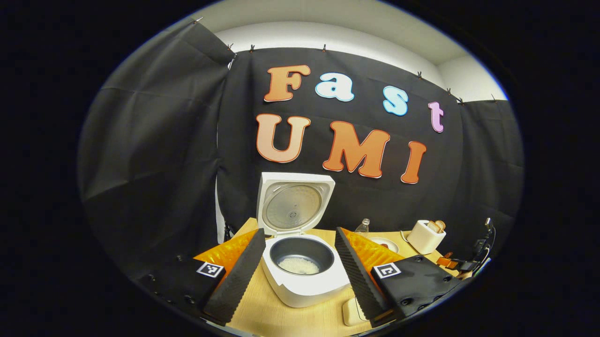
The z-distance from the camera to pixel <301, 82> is 76 cm.
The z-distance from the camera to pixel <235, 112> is 84 cm.
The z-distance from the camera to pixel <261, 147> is 86 cm.
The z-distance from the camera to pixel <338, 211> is 85 cm.
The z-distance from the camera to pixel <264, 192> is 38 cm.
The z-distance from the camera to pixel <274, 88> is 79 cm.
